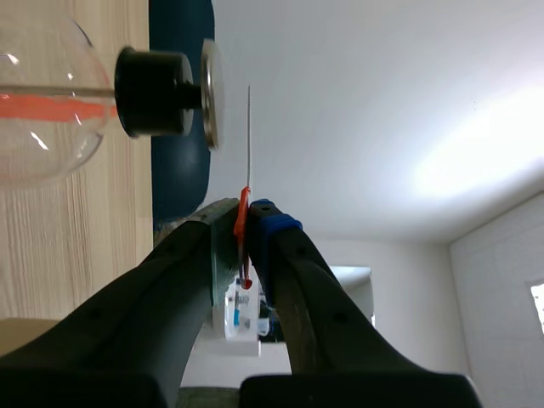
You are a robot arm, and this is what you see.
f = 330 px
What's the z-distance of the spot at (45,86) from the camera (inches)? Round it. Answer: 5 inches
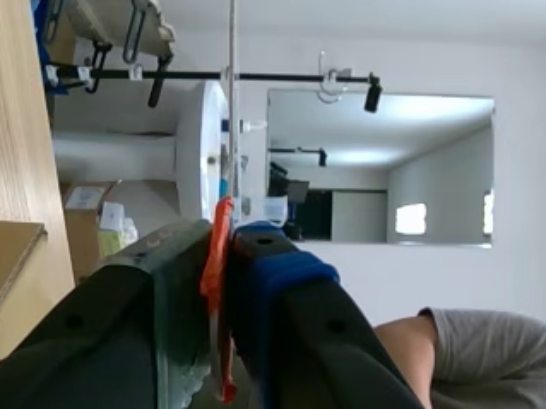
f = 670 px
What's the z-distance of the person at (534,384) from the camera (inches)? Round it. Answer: 37 inches
